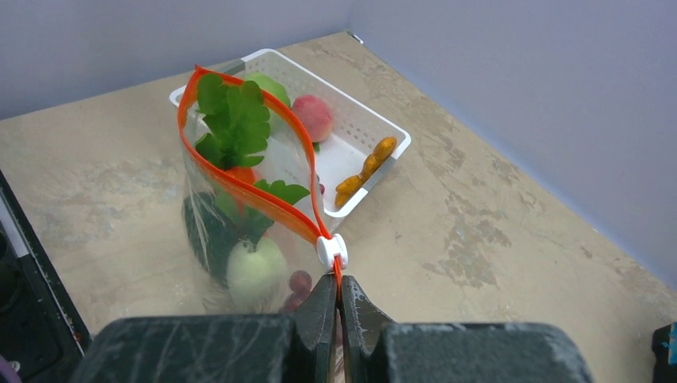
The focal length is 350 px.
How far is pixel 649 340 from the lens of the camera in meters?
0.511

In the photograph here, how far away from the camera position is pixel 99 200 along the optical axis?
444 mm

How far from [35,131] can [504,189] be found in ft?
2.479

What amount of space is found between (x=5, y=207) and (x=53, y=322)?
0.170 meters

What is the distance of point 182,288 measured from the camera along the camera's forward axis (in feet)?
1.324

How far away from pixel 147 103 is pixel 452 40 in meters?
0.581

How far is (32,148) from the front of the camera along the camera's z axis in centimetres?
46.7

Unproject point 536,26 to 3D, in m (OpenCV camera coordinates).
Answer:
(0.326, -0.288, 0.583)

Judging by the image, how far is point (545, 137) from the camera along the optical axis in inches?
25.39

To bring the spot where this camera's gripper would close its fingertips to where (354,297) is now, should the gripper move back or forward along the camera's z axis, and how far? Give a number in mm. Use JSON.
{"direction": "back", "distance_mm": 37}

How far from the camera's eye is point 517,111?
26.07 inches

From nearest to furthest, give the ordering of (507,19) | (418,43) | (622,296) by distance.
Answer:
(622,296), (507,19), (418,43)

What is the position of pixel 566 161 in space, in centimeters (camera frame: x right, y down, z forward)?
(41.1, -6.3, 63.7)

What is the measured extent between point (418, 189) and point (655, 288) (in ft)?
1.420

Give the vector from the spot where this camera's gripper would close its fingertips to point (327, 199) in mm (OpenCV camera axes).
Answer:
(-23, -31, 380)

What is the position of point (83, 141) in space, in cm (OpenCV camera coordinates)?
(-37.6, -7.8, 49.3)

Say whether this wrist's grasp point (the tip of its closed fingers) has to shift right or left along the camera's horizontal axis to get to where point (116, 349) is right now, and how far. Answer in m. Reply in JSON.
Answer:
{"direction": "left", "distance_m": 0.019}

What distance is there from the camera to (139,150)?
50.5cm

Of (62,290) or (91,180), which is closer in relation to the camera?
(62,290)

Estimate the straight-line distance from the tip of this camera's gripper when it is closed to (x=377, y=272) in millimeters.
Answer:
340

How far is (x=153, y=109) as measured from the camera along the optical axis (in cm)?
55.8

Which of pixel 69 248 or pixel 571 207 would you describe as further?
pixel 571 207

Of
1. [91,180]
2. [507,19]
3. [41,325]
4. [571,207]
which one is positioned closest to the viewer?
[41,325]

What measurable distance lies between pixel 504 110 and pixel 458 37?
0.172 m

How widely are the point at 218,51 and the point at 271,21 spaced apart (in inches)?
5.04

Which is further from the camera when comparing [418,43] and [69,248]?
[418,43]

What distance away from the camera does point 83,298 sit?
37.4 cm
